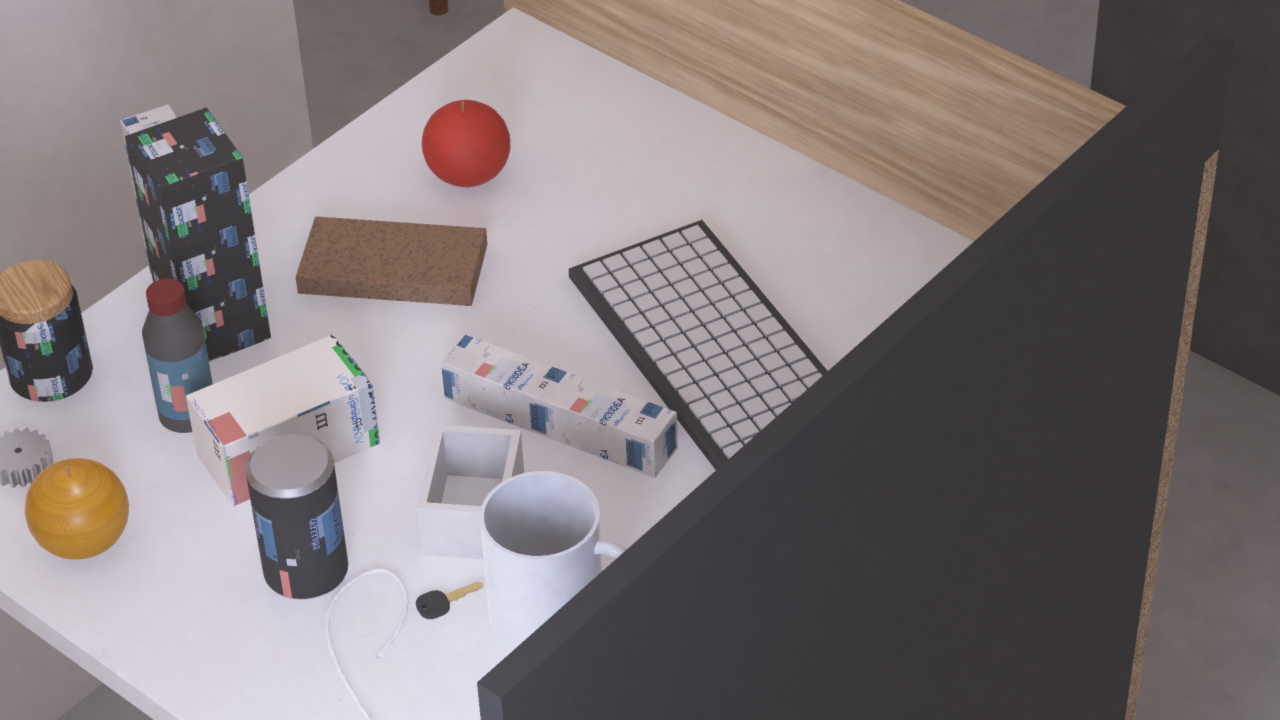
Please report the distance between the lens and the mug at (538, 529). 7.2 feet
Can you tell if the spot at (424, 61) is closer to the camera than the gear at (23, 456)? no
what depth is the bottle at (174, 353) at 7.5 feet
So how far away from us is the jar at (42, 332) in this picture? 7.6 feet
